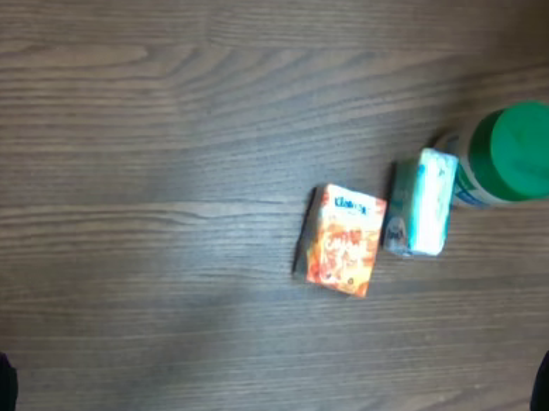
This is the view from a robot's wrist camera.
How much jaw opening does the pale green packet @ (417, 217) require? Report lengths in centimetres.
4.8 centimetres
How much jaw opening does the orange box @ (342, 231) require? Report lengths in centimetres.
5.5 centimetres
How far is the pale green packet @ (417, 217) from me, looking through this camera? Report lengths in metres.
0.323 metres
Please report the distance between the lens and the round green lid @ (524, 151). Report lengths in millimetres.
301 millimetres
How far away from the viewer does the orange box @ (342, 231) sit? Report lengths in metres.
0.336 metres
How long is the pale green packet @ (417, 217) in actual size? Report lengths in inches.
3.0 inches
